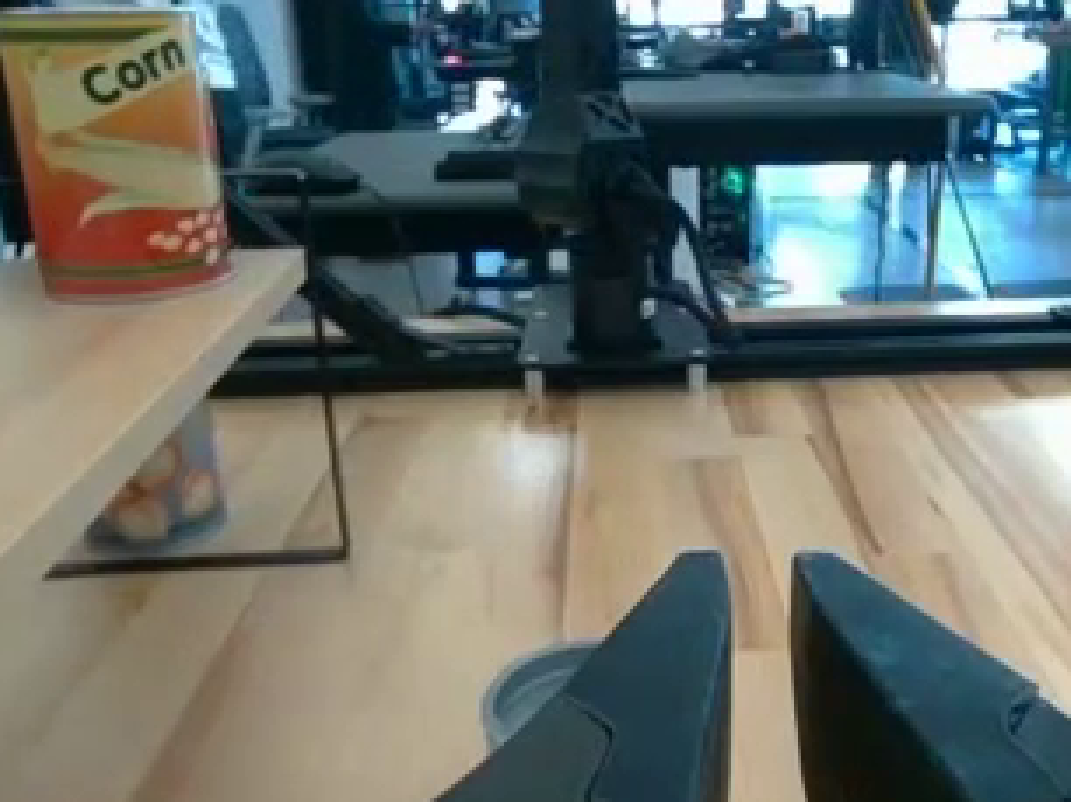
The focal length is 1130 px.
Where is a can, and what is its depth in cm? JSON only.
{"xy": [99, 64], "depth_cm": 37.7}
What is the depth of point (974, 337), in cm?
80.6
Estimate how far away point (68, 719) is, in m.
0.414
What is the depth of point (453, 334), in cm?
83.5
